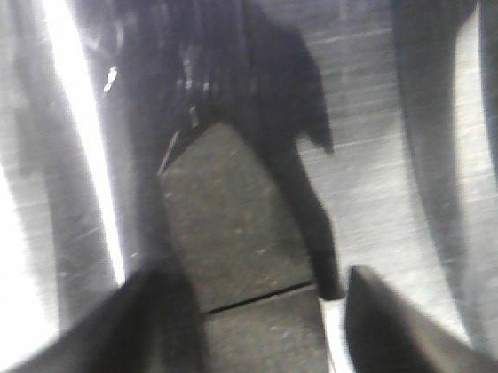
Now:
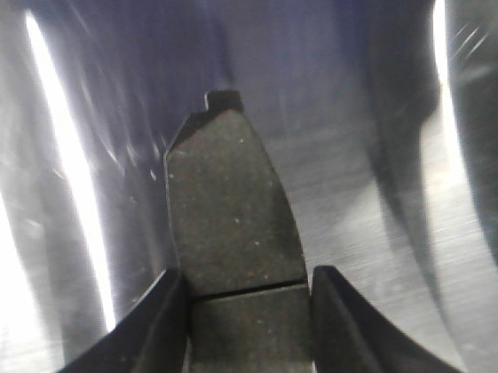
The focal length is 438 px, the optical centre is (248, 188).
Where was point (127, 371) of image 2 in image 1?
on the gripper
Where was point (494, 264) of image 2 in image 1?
out of view
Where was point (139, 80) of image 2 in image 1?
out of view
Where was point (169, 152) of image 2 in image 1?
moved
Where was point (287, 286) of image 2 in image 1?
moved
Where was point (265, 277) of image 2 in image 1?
moved
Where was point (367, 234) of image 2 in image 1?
[457, 189]
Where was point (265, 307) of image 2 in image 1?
moved
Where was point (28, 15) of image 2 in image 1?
out of view
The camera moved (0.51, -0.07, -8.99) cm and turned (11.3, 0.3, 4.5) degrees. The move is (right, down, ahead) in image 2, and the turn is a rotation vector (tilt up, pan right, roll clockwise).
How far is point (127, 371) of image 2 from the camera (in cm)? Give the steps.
Match in image 1: it moves with the camera, so can't triangulate
Depth ≈ 7.4 cm
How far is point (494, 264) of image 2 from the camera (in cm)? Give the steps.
Match in image 1: out of view, so can't triangulate
Depth ≈ 23.5 cm
